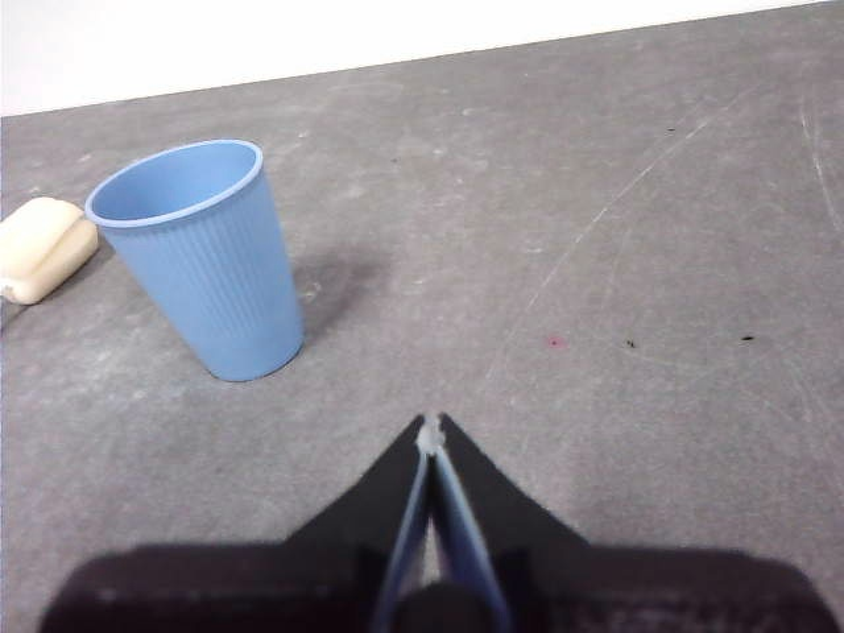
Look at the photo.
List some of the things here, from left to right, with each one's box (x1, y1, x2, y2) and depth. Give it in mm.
1. beige sponge: [0, 198, 98, 305]; 412 mm
2. blue plastic cup: [86, 140, 303, 381]; 250 mm

